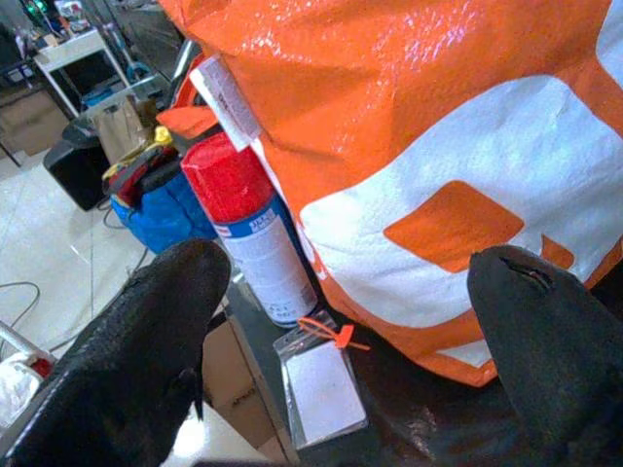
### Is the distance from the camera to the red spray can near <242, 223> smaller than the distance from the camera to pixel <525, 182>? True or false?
False.

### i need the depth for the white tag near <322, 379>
354 mm.

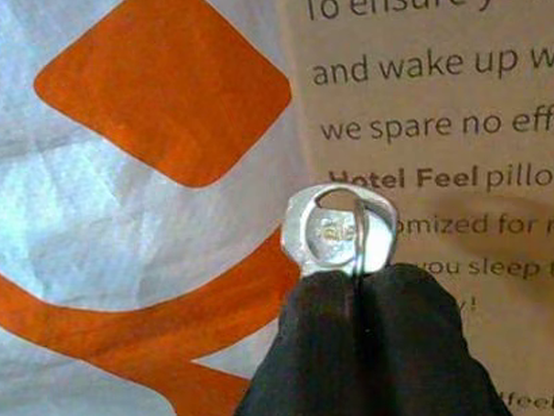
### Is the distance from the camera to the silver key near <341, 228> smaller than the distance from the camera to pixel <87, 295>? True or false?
True.

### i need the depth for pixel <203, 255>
194 mm.

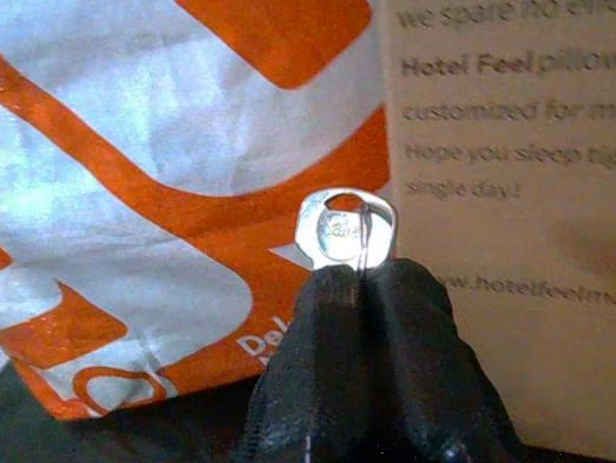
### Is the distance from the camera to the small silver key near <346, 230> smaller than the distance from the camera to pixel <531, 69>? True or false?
True.

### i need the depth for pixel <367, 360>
71 mm.

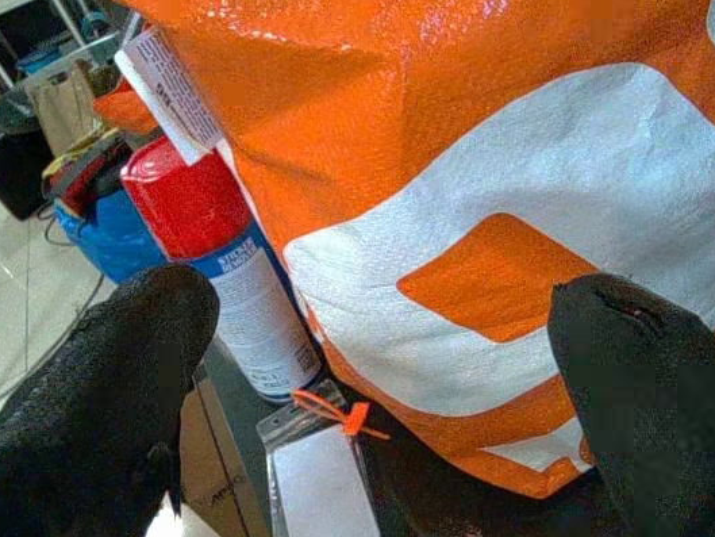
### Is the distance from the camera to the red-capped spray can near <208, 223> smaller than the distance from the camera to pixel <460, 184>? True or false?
False.

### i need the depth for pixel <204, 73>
167 mm.

